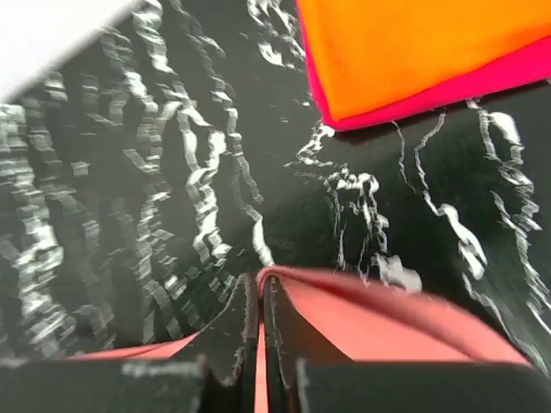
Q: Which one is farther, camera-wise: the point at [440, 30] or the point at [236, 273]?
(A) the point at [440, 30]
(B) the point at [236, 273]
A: (B)
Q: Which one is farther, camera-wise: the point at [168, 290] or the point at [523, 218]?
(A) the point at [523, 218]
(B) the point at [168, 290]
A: (B)
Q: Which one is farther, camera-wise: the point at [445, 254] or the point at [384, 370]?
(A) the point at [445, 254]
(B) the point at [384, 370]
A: (A)
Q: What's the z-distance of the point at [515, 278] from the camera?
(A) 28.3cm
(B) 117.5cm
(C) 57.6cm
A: (A)
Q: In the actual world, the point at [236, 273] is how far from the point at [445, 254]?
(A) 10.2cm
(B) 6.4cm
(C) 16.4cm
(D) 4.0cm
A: (C)
